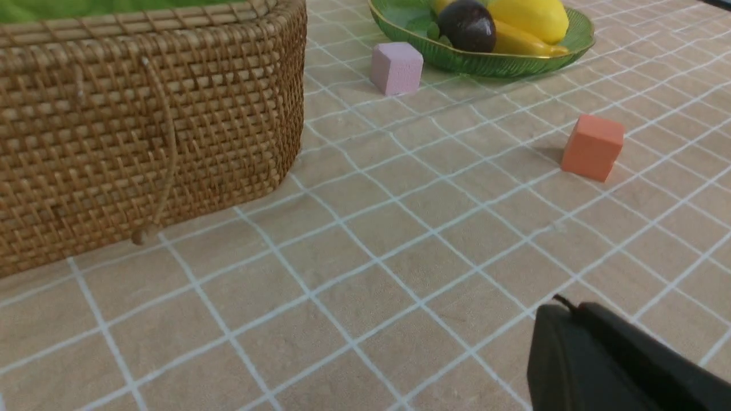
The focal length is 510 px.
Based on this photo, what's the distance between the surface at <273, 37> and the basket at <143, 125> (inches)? About 3.3in
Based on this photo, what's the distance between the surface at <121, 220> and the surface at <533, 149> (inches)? About 12.8in
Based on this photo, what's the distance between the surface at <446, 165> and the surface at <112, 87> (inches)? About 9.7in
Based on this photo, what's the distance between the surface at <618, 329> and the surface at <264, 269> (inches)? About 9.1in
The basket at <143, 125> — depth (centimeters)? About 26.9cm
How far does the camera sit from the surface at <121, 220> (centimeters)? About 29.6cm
